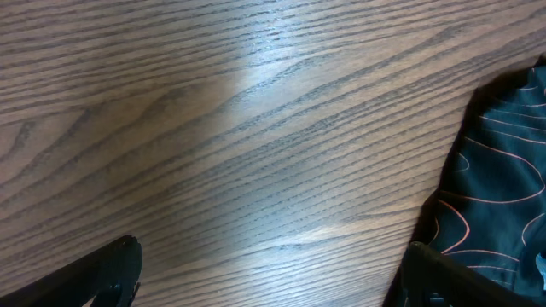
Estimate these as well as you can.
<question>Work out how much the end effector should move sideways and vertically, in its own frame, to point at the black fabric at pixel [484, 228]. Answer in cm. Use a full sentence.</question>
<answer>In gripper coordinates, pointing the fingers straight at the black fabric at pixel [484, 228] calls for a shift of 17.5 centimetres right and 8.4 centimetres down.</answer>
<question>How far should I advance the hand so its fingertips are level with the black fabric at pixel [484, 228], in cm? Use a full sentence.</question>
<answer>Measured along the approach axis, the fingertips are short of the black fabric at pixel [484, 228] by 10.7 centimetres.</answer>
